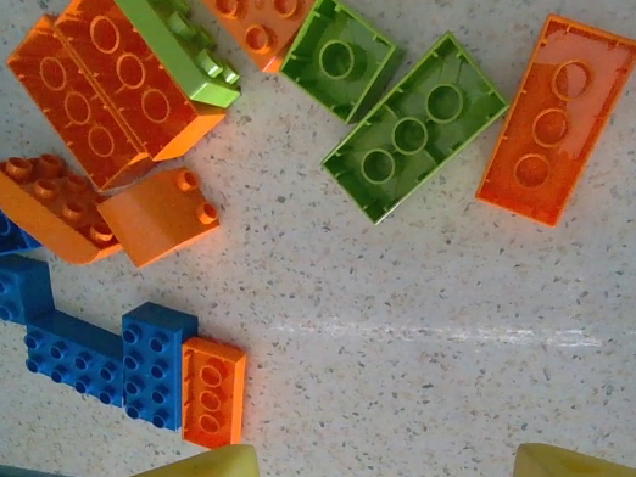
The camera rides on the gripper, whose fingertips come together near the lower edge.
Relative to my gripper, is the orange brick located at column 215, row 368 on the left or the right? The answer is left.
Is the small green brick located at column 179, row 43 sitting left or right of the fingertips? Left for the small green brick located at column 179, row 43.
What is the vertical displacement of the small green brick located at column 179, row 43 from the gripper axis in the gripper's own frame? Offset is 7.7 centimeters up.
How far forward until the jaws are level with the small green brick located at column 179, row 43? 12.3 centimeters along the approach axis.
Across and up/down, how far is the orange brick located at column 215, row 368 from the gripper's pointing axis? Move the gripper 8.5 centimeters left and 7.1 centimeters down.
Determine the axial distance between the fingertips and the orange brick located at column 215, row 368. Roughly 13.2 centimeters ahead of the tips.
